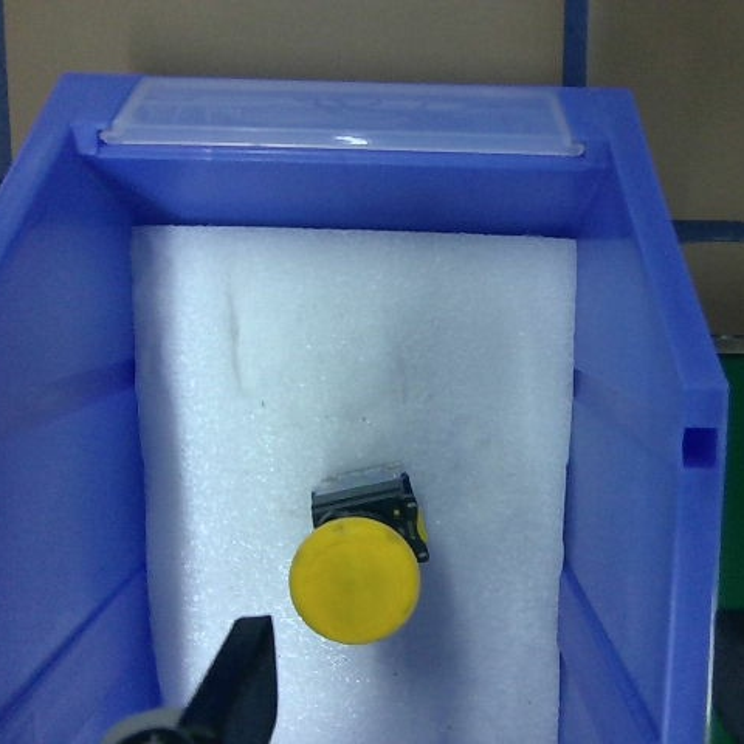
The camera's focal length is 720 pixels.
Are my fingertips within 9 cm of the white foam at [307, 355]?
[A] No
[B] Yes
[A] No

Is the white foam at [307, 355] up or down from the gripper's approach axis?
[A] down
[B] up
[B] up

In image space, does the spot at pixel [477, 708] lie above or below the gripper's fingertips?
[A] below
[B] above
[A] below

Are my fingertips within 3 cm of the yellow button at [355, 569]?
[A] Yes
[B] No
[B] No

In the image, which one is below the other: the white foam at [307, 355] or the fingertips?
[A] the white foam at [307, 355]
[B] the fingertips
[B] the fingertips

